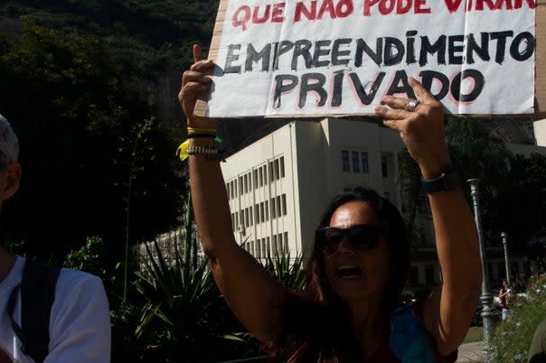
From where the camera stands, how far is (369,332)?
235cm

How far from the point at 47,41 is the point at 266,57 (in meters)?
37.7

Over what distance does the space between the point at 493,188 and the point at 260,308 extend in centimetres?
5787

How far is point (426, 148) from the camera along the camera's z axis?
2223 mm

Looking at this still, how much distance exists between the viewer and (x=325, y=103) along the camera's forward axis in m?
2.71

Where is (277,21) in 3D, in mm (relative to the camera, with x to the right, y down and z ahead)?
(17, -642, 2926)

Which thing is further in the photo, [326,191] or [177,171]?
[326,191]

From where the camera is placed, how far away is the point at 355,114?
2597 mm

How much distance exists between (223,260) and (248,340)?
534 inches

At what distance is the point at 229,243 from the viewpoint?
2.46 m

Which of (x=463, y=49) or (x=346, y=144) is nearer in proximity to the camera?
(x=463, y=49)

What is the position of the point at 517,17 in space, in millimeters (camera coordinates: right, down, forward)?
(905, -607, 2705)

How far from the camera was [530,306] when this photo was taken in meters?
8.71

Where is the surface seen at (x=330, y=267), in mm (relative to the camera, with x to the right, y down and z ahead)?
(192, 288, 2419)

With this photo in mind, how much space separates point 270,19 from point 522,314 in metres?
6.90

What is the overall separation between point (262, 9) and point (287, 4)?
10cm

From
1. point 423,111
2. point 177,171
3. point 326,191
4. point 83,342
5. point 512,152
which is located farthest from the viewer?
point 512,152

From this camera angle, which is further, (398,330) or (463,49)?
(463,49)

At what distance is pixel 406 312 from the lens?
7.63 ft

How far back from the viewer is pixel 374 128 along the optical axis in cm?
5843

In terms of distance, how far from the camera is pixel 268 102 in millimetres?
2761

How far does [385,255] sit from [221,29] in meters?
1.17

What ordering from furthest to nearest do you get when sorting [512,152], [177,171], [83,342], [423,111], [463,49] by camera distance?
[512,152] > [177,171] > [463,49] > [423,111] > [83,342]
